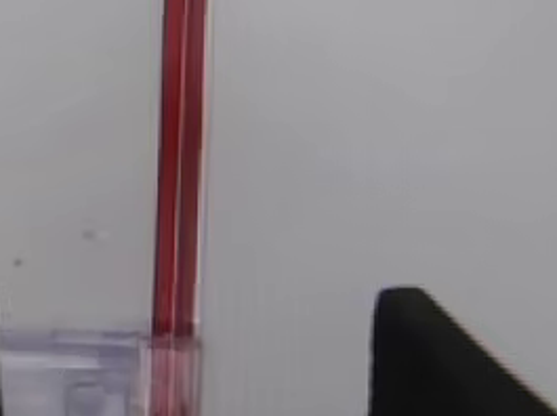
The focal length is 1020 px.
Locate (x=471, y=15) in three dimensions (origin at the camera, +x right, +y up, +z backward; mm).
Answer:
(47, 46, -249)

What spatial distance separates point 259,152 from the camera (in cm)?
25.0

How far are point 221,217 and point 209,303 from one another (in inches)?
0.86

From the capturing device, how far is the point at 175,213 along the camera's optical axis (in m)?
0.25

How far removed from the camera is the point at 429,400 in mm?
100

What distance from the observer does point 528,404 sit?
3.77 inches

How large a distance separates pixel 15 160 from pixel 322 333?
87 millimetres

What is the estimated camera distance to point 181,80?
0.24 m

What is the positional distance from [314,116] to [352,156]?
1.4 cm

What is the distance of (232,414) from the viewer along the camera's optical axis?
0.865 feet

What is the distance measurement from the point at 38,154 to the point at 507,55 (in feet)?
0.38

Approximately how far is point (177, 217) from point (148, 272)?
0.050ft

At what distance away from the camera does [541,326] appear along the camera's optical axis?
26.7 cm

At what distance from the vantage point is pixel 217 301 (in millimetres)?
257

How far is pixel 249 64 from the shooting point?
9.66 inches

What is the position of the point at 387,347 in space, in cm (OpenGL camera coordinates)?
(1.1, -1.5, -11.3)

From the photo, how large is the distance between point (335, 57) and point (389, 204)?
3.9cm

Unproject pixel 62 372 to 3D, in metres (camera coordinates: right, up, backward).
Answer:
(-0.054, -0.041, -0.257)
